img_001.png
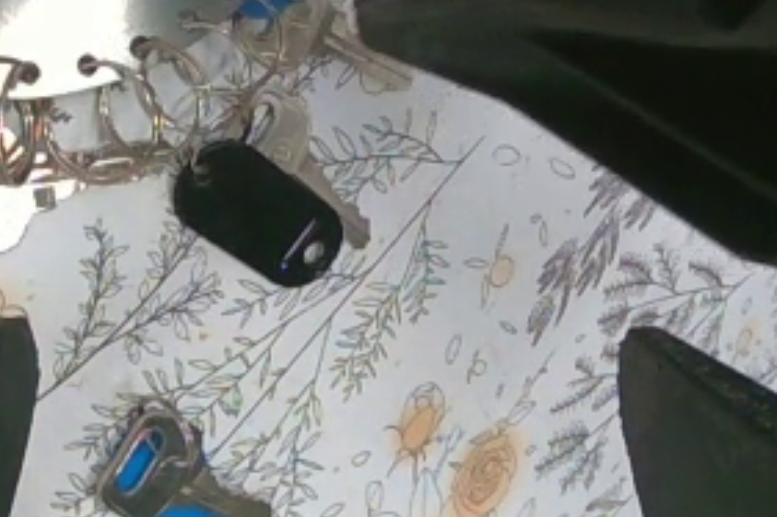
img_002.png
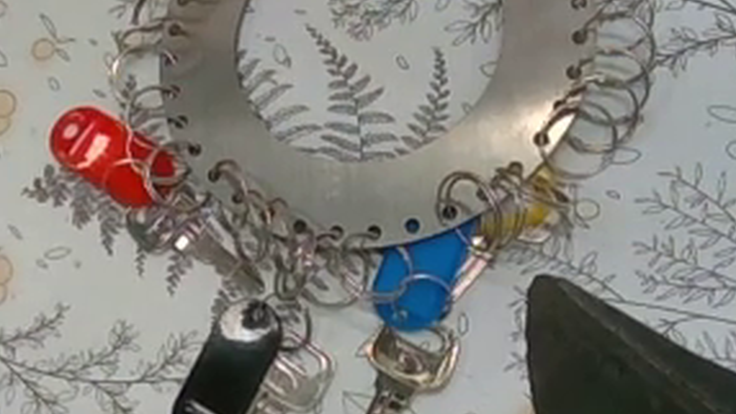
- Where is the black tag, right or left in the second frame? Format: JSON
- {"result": "left"}
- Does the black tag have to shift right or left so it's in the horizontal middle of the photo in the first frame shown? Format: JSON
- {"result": "right"}
